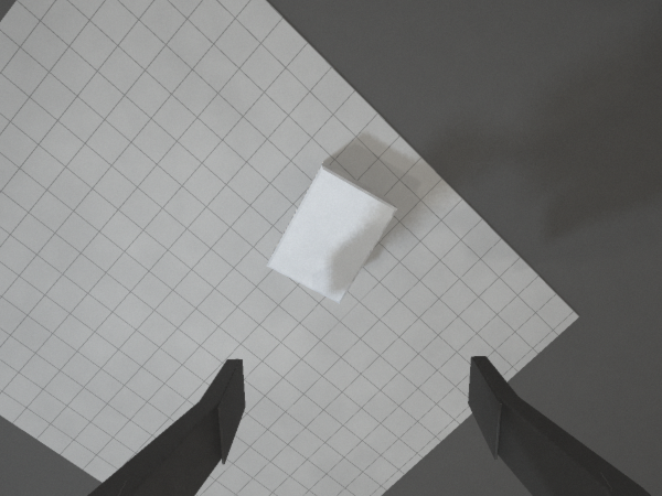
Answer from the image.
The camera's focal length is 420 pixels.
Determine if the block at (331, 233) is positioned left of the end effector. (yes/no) Yes
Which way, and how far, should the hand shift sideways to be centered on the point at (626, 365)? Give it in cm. Right by 19.5 cm
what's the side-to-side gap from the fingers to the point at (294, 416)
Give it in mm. Left by 40 mm
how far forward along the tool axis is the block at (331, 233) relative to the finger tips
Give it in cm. 6.4 cm
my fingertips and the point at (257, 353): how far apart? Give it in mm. 130 mm
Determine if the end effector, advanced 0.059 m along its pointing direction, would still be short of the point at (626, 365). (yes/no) Yes
